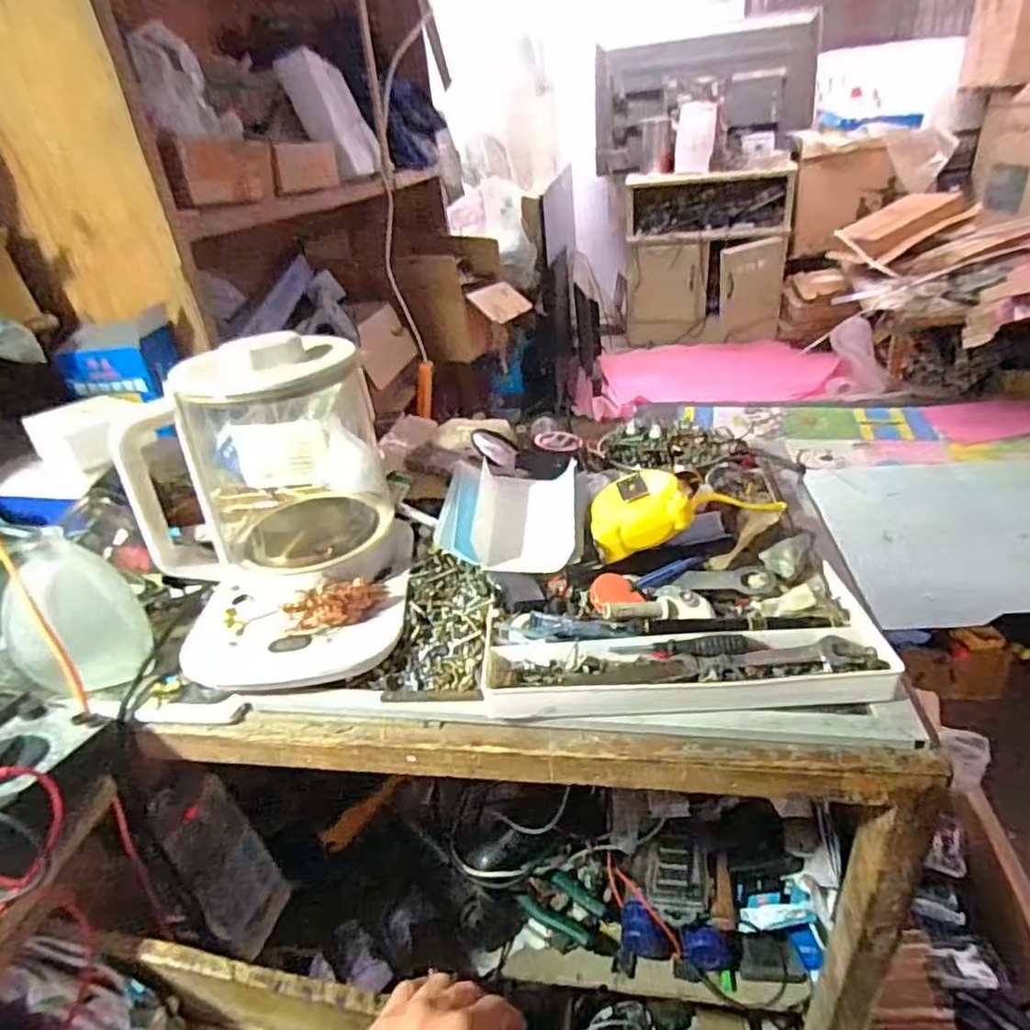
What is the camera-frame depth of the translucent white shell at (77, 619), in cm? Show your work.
Edge pixels: (61, 532), (61, 697)
Actual size across the view ≈ 12.8 cm
Apparent size = 697 - 532 = 165 px
Focal length ≈ 640 px
Distance = focal length · actual size / apparent size = 640 · 12.8 / 165 = 49.6 cm
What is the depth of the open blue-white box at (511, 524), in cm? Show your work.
Edge pixels: (438, 517), (585, 517)
Actual size across the view ≈ 12.9 cm
Apparent size = 585 - 438 = 147 px
Distance = focal length · actual size / apparent size = 640 · 12.9 / 147 = 56.2 cm
